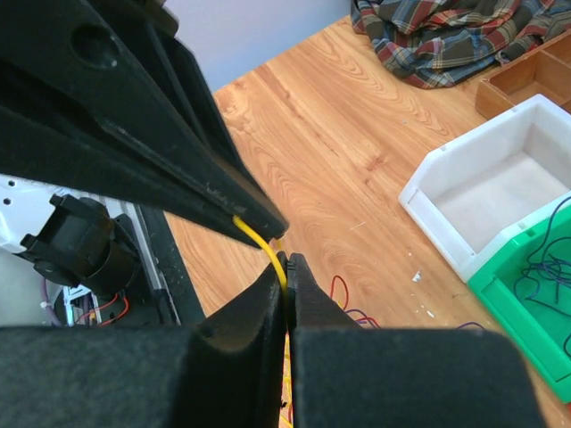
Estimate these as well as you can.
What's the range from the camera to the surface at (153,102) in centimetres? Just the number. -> 9.6
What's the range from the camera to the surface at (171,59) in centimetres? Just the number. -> 12.7
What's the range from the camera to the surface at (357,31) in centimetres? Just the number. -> 66.6
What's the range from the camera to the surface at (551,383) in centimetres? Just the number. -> 29.7
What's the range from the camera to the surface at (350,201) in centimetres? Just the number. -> 48.6
